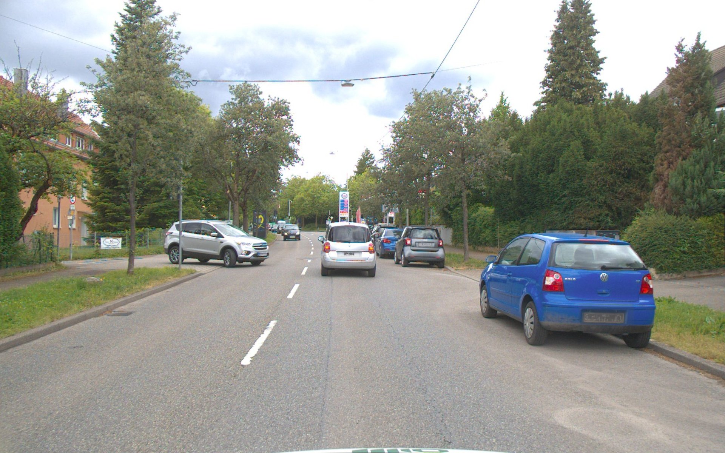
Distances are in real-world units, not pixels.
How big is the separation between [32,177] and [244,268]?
7148mm

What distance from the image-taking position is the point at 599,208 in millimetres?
22460

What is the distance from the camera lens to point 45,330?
890 centimetres

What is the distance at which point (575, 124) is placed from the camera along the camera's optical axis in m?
23.6

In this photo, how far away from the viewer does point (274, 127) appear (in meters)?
40.4

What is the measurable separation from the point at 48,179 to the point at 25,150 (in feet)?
6.92

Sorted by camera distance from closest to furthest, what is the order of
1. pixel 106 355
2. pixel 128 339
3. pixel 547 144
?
pixel 106 355
pixel 128 339
pixel 547 144

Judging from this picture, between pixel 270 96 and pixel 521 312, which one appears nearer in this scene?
pixel 521 312

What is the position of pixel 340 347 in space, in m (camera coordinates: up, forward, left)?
(-1.46, 7.45, 0.34)

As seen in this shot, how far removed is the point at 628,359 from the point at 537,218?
19200mm

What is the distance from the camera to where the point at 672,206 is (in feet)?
57.6

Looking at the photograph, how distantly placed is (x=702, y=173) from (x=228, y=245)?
16226mm

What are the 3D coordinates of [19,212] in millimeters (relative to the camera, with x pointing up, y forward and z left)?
(270, 16576, 9487)

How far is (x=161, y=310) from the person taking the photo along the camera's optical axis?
36.9ft

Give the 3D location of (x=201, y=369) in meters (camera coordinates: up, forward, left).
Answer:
(-1.51, 6.57, 1.81)

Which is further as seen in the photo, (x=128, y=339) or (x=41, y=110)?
(x=41, y=110)

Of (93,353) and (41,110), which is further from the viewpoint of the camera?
(41,110)

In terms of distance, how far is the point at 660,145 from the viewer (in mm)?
18286

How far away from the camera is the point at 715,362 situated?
684 cm

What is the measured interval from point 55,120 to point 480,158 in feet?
48.4

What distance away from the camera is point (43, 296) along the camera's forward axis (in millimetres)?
11254

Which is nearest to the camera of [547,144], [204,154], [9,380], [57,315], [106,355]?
[9,380]

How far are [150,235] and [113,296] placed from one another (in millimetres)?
20246
